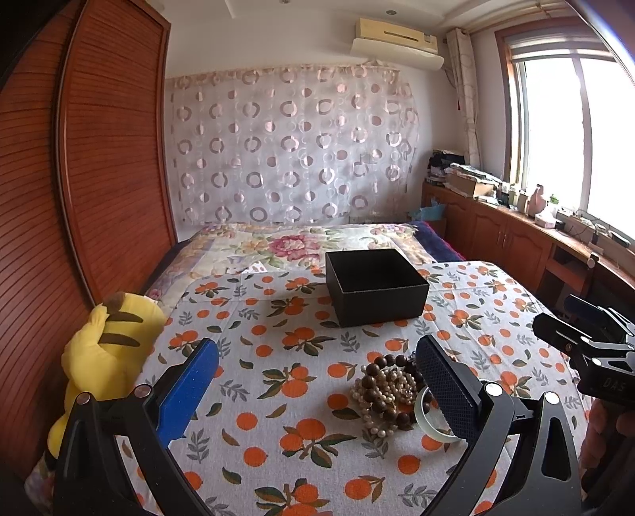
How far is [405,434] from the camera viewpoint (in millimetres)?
183

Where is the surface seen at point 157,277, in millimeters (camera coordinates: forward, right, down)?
(913, -706, 33)

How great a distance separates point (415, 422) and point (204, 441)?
0.207m

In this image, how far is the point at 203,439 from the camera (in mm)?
174

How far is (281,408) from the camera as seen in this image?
0.217m

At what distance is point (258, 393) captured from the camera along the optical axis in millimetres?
233

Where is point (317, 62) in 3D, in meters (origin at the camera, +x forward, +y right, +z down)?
(1.575, 0.002, -1.831)

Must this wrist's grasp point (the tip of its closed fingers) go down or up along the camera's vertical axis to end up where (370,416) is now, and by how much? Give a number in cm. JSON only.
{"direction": "down", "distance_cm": 10.7}

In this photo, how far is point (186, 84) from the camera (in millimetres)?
1490

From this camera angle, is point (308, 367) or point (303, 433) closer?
point (303, 433)

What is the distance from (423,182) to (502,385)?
2368 millimetres

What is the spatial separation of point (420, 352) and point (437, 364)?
18mm

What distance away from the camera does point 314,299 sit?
389 mm

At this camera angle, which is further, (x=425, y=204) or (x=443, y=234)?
(x=425, y=204)

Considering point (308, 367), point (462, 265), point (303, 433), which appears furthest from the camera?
point (462, 265)

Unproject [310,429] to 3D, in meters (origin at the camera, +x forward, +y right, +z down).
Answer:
(0.195, -0.006, 0.150)

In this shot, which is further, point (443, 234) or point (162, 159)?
point (443, 234)

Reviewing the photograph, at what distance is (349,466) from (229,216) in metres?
2.258

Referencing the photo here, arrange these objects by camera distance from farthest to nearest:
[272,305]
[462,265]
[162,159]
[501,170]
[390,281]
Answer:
[501,170] → [162,159] → [462,265] → [390,281] → [272,305]

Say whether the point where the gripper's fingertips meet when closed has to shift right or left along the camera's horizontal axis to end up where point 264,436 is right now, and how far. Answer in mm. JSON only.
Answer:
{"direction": "left", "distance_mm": 49}

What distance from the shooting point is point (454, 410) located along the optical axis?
6.5 cm

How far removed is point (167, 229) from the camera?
1.157 m

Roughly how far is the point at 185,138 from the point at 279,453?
2369 mm

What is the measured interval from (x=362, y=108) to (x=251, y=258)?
1.692 metres

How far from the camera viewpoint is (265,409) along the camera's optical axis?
21.5 centimetres

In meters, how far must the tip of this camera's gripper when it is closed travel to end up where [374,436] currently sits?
0.143

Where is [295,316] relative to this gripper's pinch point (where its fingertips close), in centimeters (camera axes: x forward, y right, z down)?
(22.1, -3.2, 3.3)
